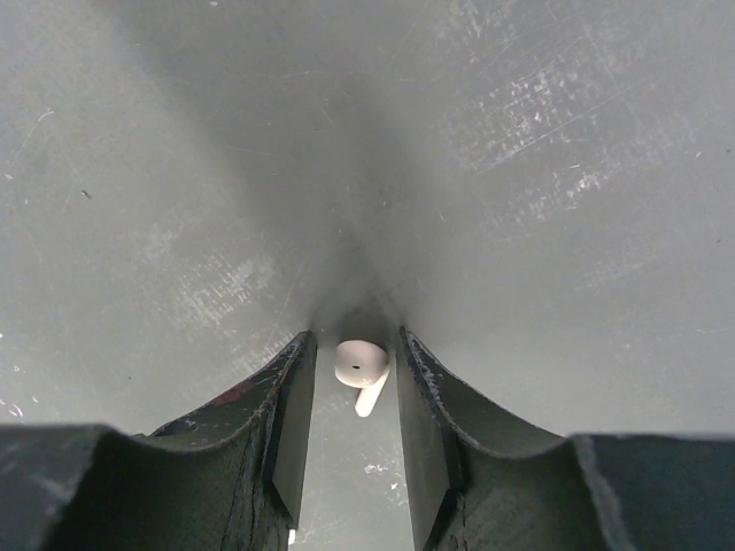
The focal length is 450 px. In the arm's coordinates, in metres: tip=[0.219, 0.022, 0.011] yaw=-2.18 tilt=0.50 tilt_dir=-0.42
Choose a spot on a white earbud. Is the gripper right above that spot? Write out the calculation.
White earbud: pixel (361, 367)
Going straight down, the gripper lands at: (356, 340)
Offset right in the picture ≈ 0.002 m
Offset up in the picture ≈ -0.007 m
Picture right, in the arm's axes = (cos(yaw), sin(yaw)) = (cos(-2.18), sin(-2.18)) = (-0.572, -0.820)
Picture up, in the arm's axes = (-sin(yaw), cos(yaw)) = (0.820, -0.572)
Move = offset right × picture right + offset up × picture up = 0.002 × (-0.572, -0.820) + (-0.007) × (0.820, -0.572) = (-0.007, 0.002) m
Target = tip + move = (0.219, 0.022) + (-0.007, 0.002) = (0.212, 0.024) m
Length of the move = √((-0.007)² + 0.002²) = 0.007 m
Lined up (within 0.02 m)? 0.007 < 0.02, so yes
